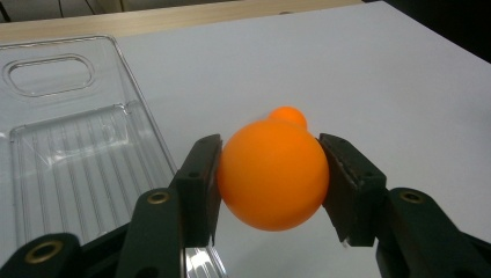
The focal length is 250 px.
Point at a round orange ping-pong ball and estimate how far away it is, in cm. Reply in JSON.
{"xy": [273, 168], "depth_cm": 7.0}
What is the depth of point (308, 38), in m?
0.392
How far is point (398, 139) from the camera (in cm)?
28.5
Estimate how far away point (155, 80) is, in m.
0.275
